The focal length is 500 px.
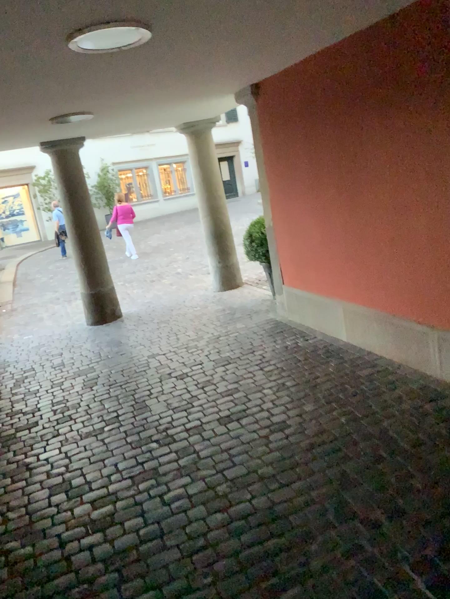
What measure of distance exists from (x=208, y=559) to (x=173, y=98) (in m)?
3.38

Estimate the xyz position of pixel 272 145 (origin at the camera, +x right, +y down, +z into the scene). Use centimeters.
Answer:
(42, -129, 434)

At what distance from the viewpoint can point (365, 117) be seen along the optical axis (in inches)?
123

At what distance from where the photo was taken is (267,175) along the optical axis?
4.57m

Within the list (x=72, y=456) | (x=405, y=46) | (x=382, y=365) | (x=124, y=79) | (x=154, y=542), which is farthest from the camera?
(x=382, y=365)

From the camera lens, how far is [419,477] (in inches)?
85.0

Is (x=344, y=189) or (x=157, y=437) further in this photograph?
(x=344, y=189)

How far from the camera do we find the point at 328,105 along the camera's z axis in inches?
135

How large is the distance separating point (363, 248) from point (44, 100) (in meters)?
2.40

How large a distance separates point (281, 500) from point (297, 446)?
44cm

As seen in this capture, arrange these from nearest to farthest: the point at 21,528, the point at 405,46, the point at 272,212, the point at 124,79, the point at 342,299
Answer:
the point at 21,528
the point at 405,46
the point at 124,79
the point at 342,299
the point at 272,212

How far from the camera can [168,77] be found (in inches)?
126

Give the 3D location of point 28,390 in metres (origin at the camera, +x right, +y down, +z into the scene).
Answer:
(-1.61, 0.81, 4.11)

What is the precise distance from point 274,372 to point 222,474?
1275mm

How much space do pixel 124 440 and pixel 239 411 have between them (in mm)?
713

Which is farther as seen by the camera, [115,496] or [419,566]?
[115,496]

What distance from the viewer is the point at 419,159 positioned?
2.80 m

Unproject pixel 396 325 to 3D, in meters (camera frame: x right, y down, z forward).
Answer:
(1.15, 0.22, 3.34)

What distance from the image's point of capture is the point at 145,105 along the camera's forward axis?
4164 mm

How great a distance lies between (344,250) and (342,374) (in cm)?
94

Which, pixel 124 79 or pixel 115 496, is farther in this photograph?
pixel 124 79

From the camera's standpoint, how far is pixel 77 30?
2033 millimetres

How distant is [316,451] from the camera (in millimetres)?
2502
